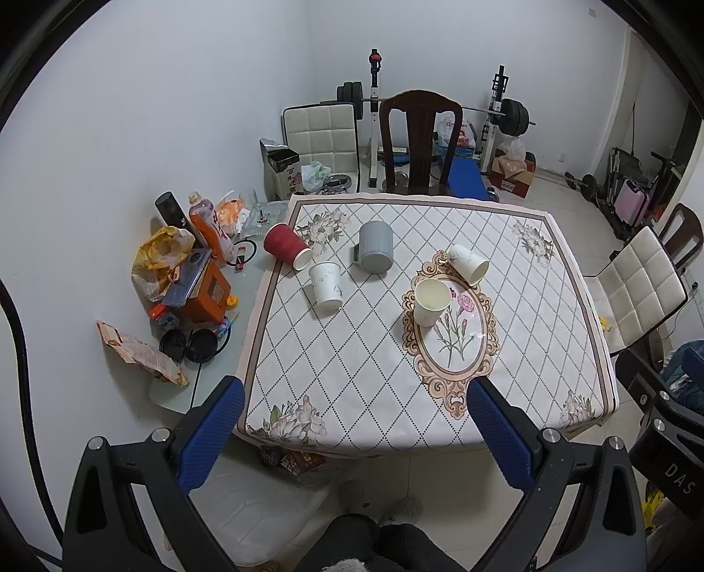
Input: Actual length of the grey cup at <375, 249>, please.
Output: 12.7 centimetres
Input: How much jaw opening does the grey cup at <375, 249> require?
Output: 9.0 centimetres
Input: Next: the red paper cup at <282, 243> or the white cup at <434, 298>, which is closer to the camera?
Output: The white cup
